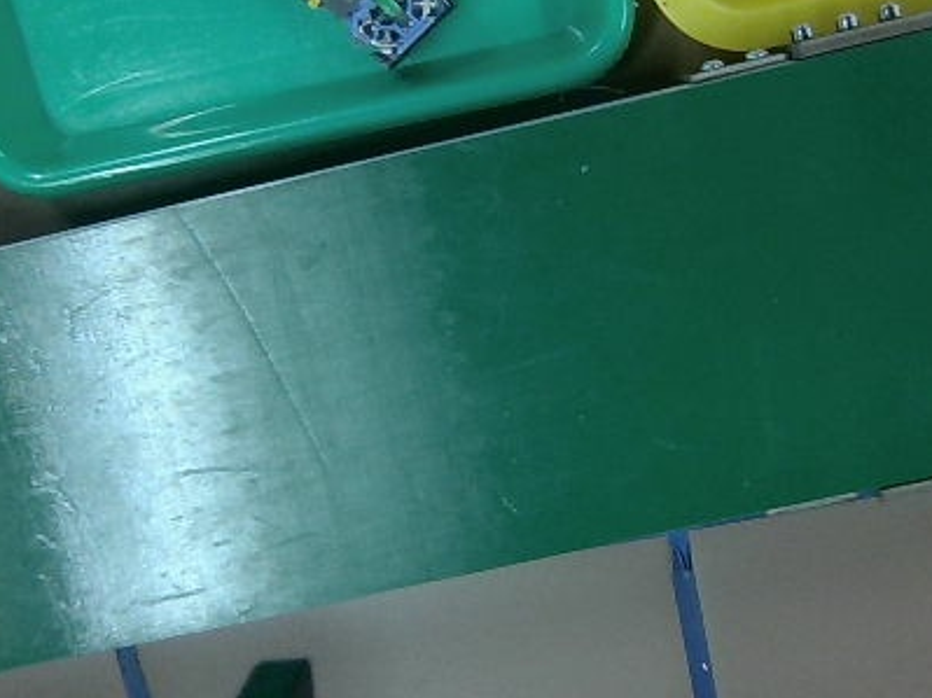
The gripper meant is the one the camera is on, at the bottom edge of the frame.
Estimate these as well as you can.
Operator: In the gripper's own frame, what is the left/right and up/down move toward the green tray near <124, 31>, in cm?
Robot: Left 17.9 centimeters / up 12.7 centimeters
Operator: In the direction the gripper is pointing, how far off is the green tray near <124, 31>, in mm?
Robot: Around 271 millimeters
